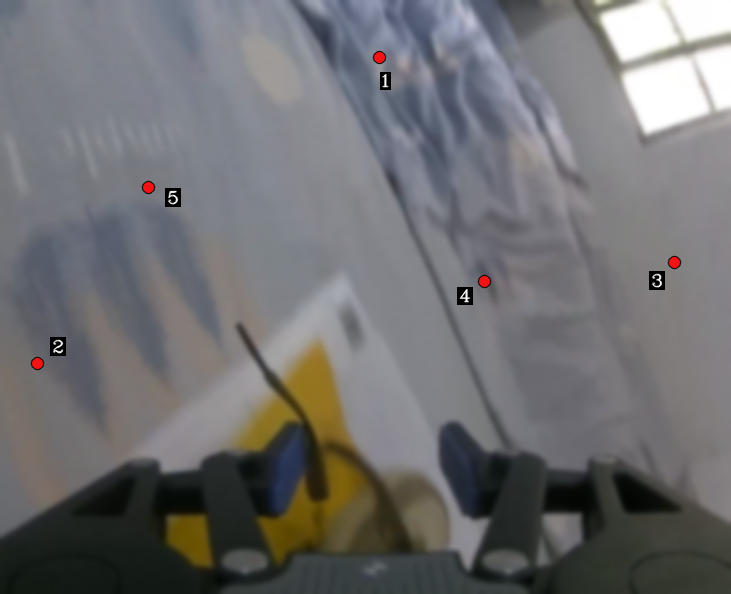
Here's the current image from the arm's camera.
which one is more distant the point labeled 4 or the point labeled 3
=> the point labeled 3
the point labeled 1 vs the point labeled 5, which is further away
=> the point labeled 1
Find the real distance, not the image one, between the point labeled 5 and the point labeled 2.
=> about 11.0 cm
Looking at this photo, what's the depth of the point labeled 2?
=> about 12.9 cm
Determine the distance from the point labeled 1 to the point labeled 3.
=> about 108.6 cm
